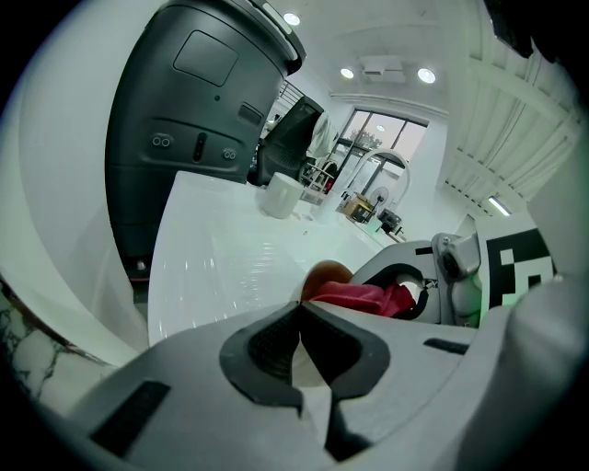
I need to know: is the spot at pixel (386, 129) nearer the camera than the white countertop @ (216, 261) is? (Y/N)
N
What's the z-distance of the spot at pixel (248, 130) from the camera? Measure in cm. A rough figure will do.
Roughly 44 centimetres
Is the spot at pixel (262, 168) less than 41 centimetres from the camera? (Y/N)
N
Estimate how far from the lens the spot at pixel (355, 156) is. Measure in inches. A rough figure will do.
Roughly 188 inches
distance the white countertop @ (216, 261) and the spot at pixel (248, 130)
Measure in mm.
Roughly 519 millimetres
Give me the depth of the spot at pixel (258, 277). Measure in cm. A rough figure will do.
Roughly 18 centimetres
